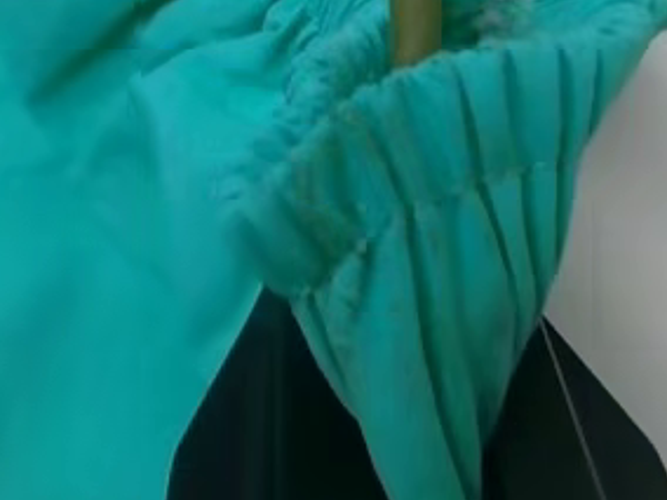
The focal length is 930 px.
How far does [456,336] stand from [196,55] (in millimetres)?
61

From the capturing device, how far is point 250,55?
10.7 cm

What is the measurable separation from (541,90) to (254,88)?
5.2 centimetres

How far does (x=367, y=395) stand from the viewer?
0.208 feet

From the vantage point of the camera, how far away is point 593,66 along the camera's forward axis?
0.06 metres

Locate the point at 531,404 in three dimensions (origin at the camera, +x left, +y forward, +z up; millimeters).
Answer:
(-13, 65, -10)

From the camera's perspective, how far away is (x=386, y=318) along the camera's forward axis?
0.205 feet

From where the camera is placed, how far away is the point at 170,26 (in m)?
0.11

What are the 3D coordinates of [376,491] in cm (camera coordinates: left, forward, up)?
(-0.3, 6.2, -1.6)

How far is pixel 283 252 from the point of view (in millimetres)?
63

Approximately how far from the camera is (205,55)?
0.362ft

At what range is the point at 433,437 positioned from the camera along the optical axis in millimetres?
63

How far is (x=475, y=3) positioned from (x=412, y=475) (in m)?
0.05

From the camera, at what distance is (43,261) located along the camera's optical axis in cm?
12.8

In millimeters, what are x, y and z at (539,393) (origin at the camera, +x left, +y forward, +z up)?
(-14, 66, -10)

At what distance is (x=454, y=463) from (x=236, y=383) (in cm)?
1.6
